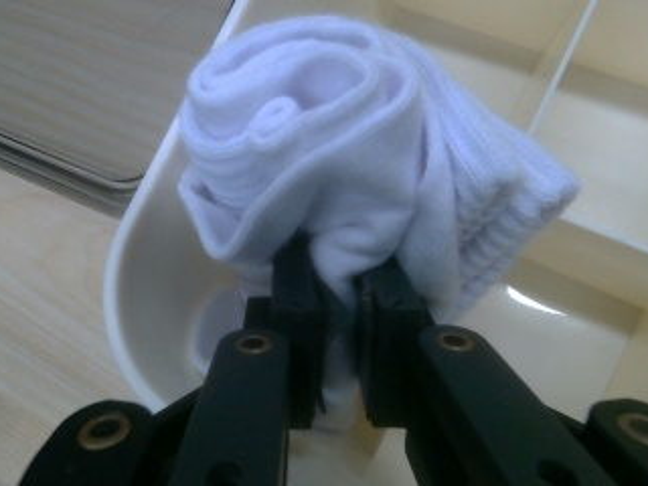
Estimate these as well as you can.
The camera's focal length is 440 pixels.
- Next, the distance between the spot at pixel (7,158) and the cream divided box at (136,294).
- My estimate is 5.6 inches.
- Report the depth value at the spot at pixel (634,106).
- The depth is 5.6 inches.
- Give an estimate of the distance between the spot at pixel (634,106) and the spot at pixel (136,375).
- Around 6.3 inches.
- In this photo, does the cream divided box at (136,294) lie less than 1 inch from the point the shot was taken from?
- No.
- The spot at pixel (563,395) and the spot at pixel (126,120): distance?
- My estimate is 7.1 inches.
